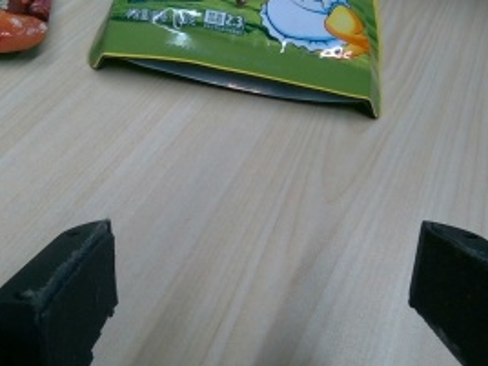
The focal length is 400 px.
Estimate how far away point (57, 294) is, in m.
0.066
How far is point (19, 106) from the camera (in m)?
0.162
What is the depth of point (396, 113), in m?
0.192
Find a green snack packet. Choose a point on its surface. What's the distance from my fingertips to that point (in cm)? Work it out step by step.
Where the fingertips would meet: pixel (265, 241), depth ~ 11.2 cm
Green snack packet: pixel (290, 50), depth ~ 17.9 cm
Ahead = object depth - fingertip depth = 17.9 - 11.2 = 6.7 cm
Right of the fingertips ~ 1.8 cm
Down from the fingertips ~ -8.3 cm
Straight-line distance = sqrt(ahead**2 + right**2 + down**2) = sqrt(6.7**2 + 1.8**2 + (-8.3)**2) = 10.8 cm
